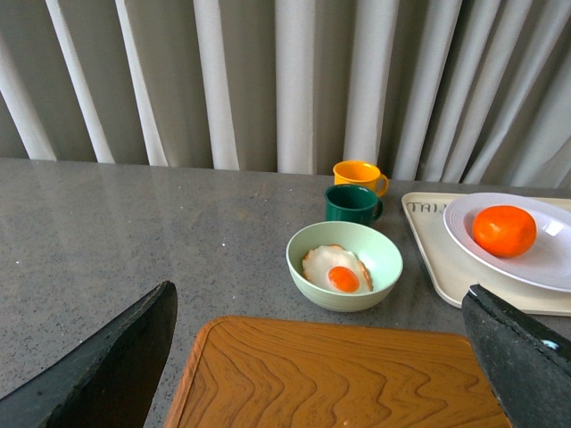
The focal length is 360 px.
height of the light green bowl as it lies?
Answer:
roughly 54 millimeters
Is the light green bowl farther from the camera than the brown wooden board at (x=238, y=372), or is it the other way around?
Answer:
the light green bowl
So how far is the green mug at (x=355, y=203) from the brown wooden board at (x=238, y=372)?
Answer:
roughly 294 millimeters
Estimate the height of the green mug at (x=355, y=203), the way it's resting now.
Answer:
roughly 68 millimeters
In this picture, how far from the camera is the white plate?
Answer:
roughly 466 millimeters
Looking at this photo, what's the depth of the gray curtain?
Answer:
roughly 583 millimeters
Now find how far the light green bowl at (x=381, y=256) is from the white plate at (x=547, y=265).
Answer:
roughly 234 millimeters
